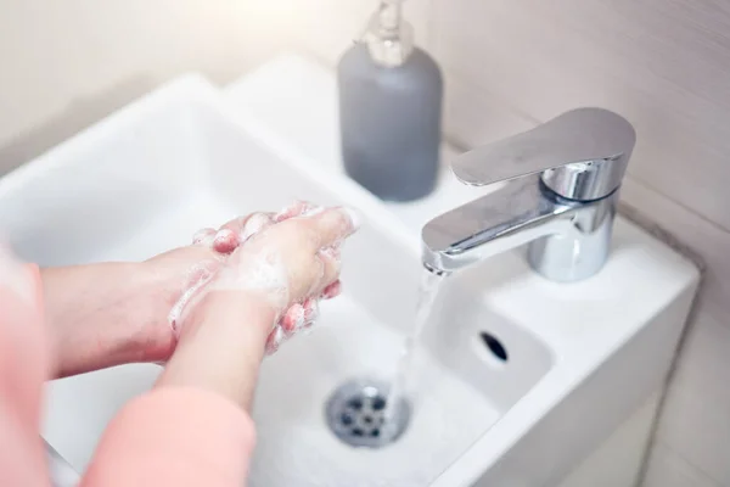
Does the metal drain cover measure wider than 4.3 centimetres across?
=> Yep.
Please check if the faucet lever handle's width goes beyond 8 centimetres.
=> Nope.
Is the faucet lever handle farther from the camera than the metal drain cover, or is it the other way around?
=> metal drain cover
